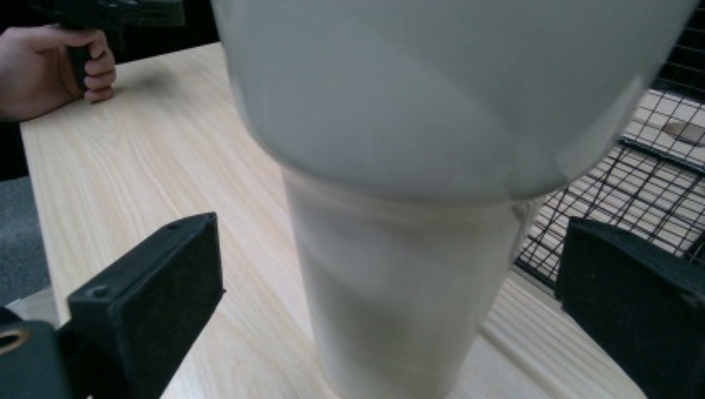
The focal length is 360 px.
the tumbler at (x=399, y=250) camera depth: 9 cm
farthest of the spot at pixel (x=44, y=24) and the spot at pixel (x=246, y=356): The spot at pixel (x=44, y=24)
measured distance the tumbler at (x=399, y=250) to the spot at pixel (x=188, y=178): 26 cm
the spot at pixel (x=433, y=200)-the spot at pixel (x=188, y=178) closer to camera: The spot at pixel (x=433, y=200)
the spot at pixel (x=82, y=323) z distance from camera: 6 cm
